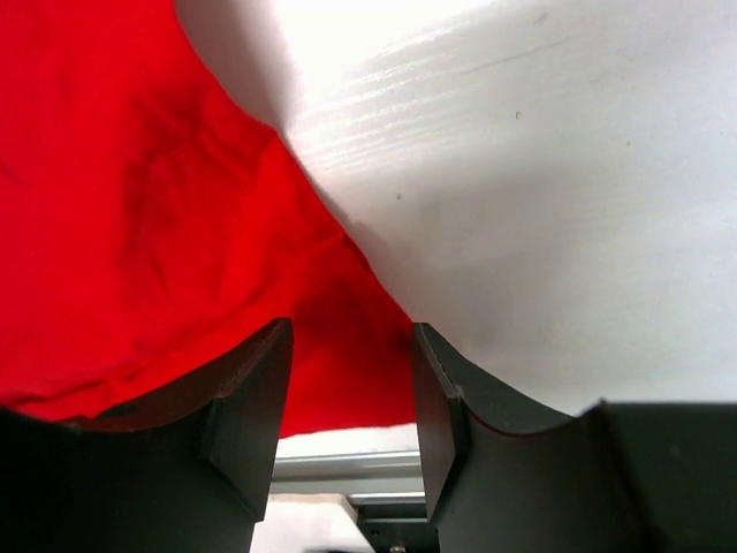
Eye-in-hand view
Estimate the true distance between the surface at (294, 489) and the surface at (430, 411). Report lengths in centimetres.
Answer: 20.1 cm.
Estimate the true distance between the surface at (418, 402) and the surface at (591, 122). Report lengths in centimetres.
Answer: 9.1 cm.
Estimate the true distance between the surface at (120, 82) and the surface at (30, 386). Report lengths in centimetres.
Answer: 18.6 cm.
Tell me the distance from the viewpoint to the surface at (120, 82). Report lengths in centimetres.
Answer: 12.6 cm.
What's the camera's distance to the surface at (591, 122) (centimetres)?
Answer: 12.0 cm.
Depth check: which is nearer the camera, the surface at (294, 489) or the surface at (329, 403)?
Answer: The surface at (329, 403).
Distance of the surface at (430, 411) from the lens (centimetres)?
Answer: 10.8 cm.
